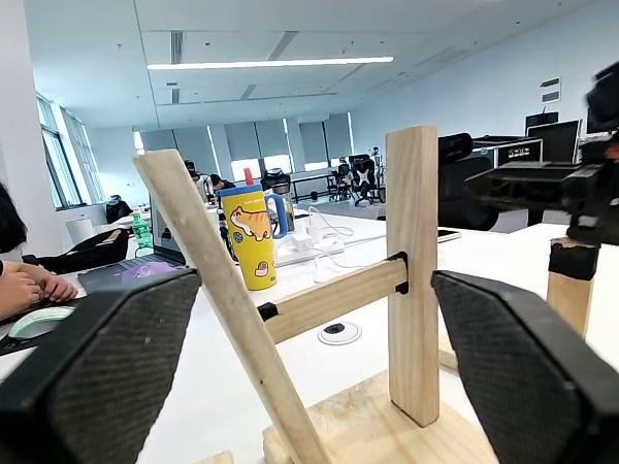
[INFO] camera depth of the surface at (9, 292): 0.63 m.
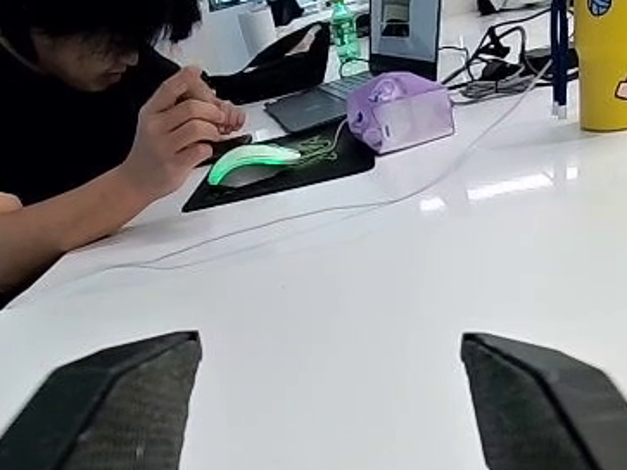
[INFO] camera depth of the surface at (441, 304): 0.32 m.
